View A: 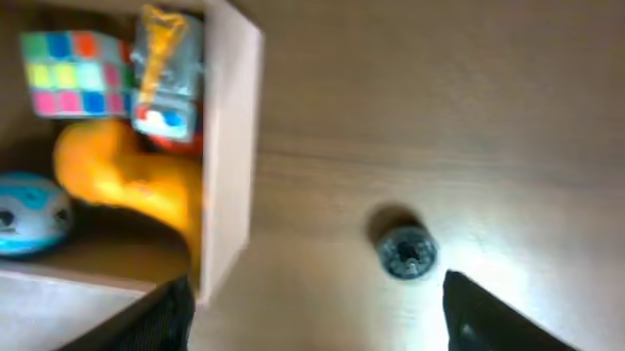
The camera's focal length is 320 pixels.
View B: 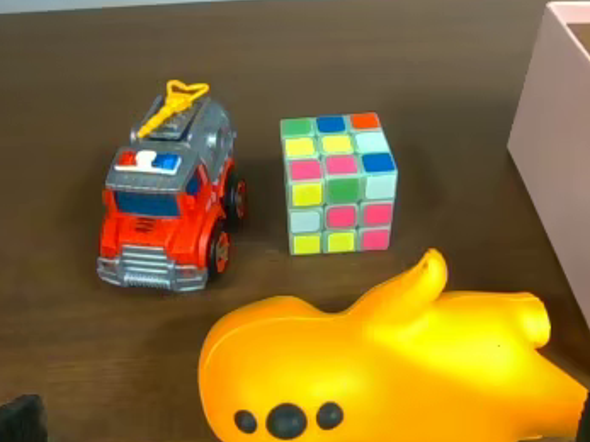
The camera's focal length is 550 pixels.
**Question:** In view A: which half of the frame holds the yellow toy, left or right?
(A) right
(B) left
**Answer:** (B) left

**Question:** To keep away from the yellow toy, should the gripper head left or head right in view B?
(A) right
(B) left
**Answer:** (B) left

